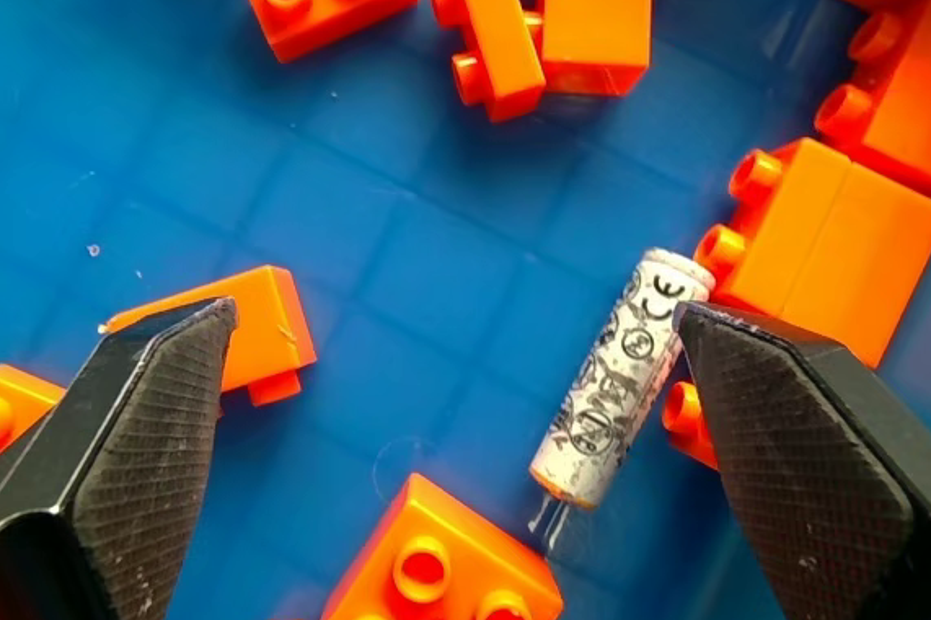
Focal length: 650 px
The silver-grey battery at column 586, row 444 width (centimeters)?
1.4 cm
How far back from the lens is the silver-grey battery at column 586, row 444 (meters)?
0.121 m
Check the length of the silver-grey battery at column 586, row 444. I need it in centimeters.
5.1 cm
